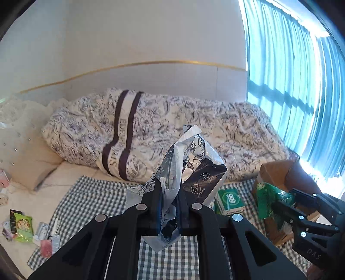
### Which is farther from the spot the photo was taken from, the crumpled black-and-silver foil packet at pixel (194, 163) or the checkered cloth at pixel (97, 194)?
The checkered cloth lies farther out.

### Roughly how far is the green wrapper at pixel (269, 200) from the spot at pixel (222, 83) in the actual scene in cm? No need to be exact.
Somewhere around 123 cm.

### Which has the lower depth value, the spot at pixel (147, 45) or the green wrapper at pixel (269, 200)?
It looks like the green wrapper at pixel (269, 200) is nearer.

### Which one is less deep in the scene, the spot at pixel (222, 83) or the spot at pixel (217, 117)?
Should be the spot at pixel (217, 117).

### The crumpled black-and-silver foil packet at pixel (194, 163) is how far from the checkered cloth at pixel (97, 194) in cm? No need to be exact.
That's roughly 50 cm.

